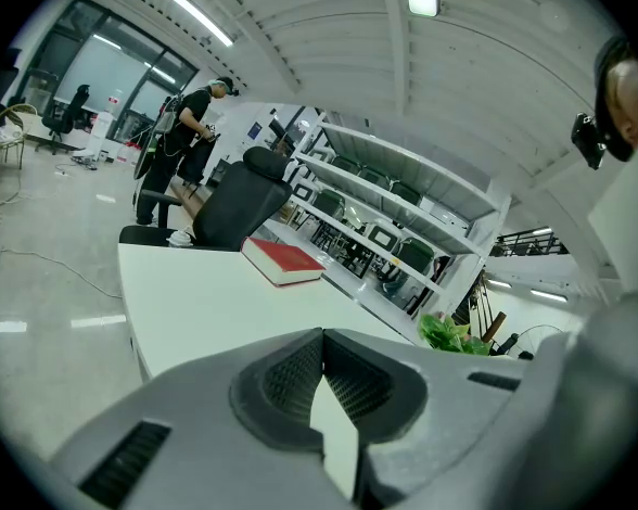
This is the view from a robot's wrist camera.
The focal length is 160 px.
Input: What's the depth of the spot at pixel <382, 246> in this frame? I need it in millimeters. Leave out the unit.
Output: 1302
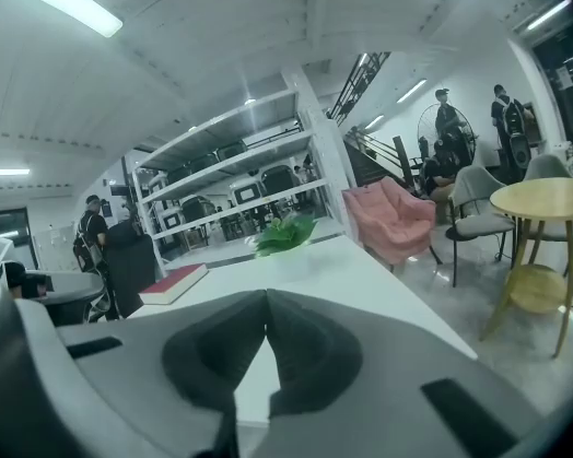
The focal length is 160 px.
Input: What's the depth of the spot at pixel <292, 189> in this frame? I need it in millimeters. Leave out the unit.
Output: 1290
